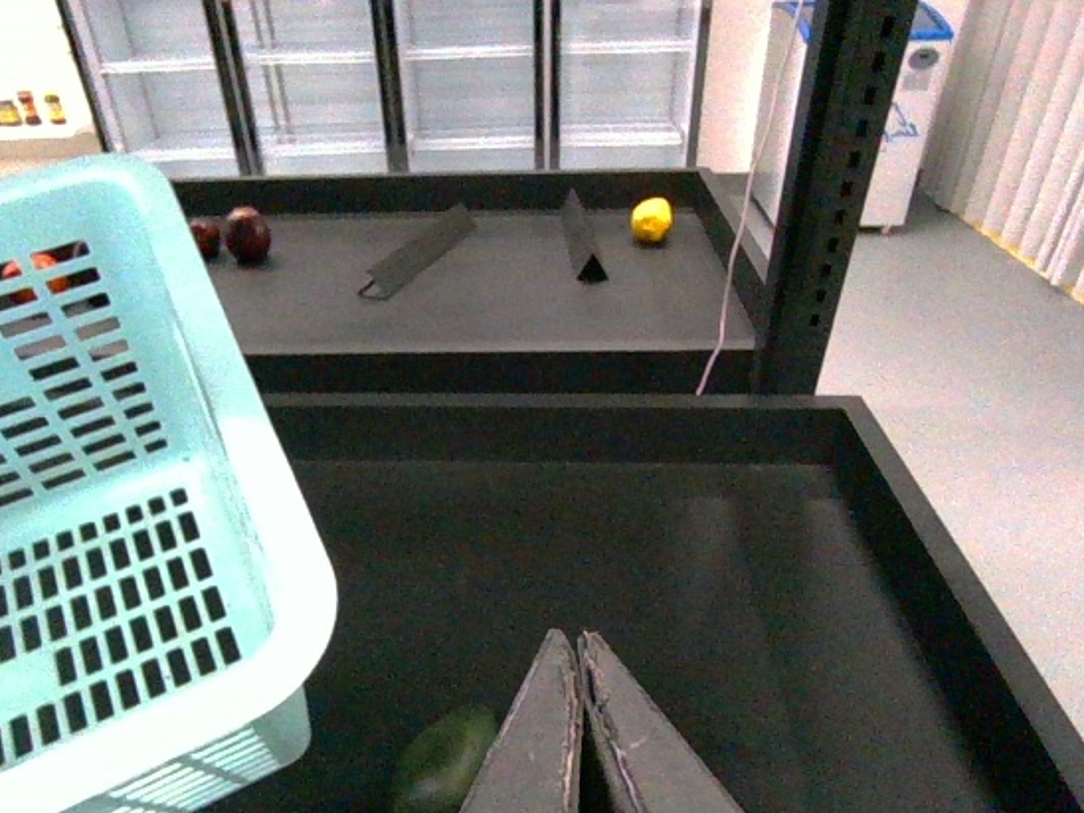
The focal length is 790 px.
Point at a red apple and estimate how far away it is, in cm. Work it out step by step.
Pixel: (246, 232)
Edges: (247, 208), (247, 264)
Span in pixels = 264 − 208 = 56 px
Actual span ≈ 8.7 cm
Depth = focal length × actual span ÷ span in pixels = 790 × 8.7 ÷ 56 = 122.7 cm
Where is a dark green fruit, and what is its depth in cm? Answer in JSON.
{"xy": [436, 772], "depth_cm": 48.8}
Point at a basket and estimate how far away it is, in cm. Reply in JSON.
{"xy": [105, 594], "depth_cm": 44.7}
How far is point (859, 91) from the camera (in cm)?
63.9
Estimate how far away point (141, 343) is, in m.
0.422
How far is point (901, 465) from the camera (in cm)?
71.3
